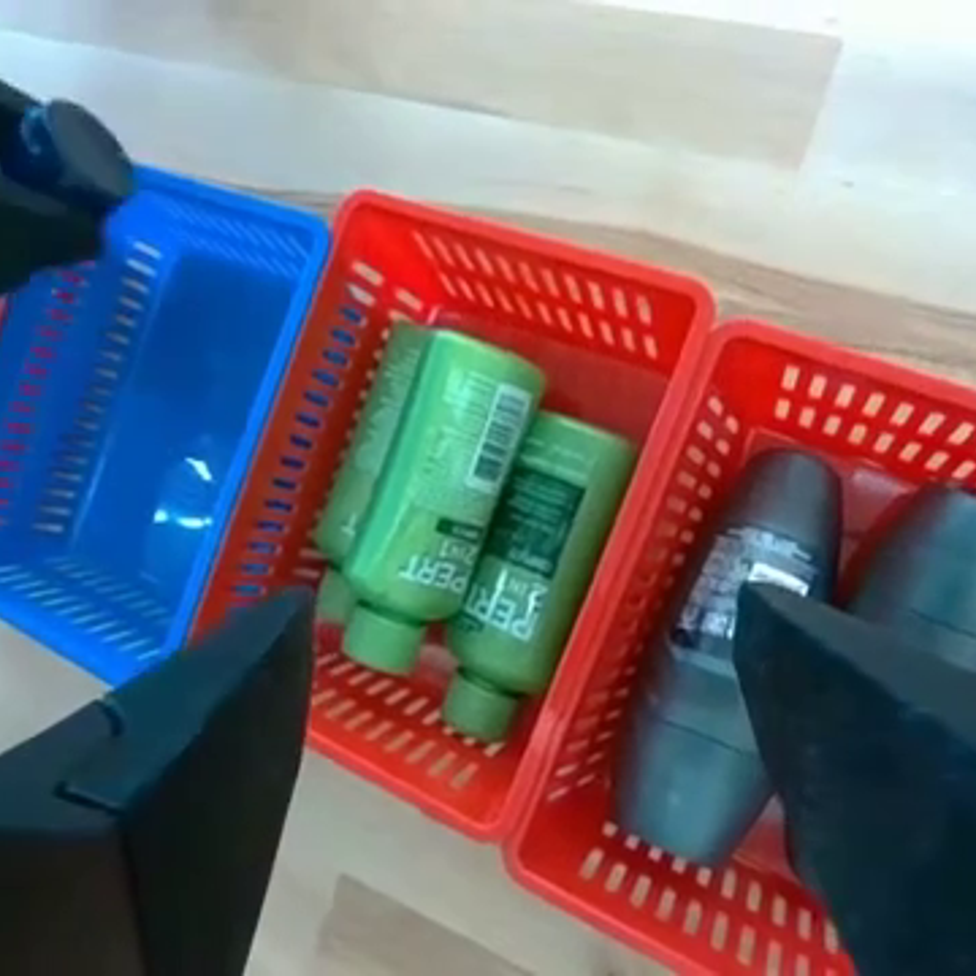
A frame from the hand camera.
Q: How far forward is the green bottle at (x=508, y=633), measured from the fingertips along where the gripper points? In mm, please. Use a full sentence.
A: In the gripper's forward direction, the gap from the tips to the green bottle at (x=508, y=633) measures 130 millimetres.
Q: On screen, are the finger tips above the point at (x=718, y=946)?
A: Yep.
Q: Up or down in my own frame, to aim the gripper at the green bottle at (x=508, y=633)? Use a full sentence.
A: For pointing at the green bottle at (x=508, y=633), the required vertical shift in the tool frame is down.
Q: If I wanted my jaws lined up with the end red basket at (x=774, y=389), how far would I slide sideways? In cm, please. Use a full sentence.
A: The horizontal offset in the image from the tool tip to the end red basket at (x=774, y=389) is 7.4 centimetres right.
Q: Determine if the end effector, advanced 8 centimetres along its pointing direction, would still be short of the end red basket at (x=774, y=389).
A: yep
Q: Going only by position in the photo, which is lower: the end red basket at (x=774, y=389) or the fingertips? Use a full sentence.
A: In the photo, the fingertips appear lower than the end red basket at (x=774, y=389).
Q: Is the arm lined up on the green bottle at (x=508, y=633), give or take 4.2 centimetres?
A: nope
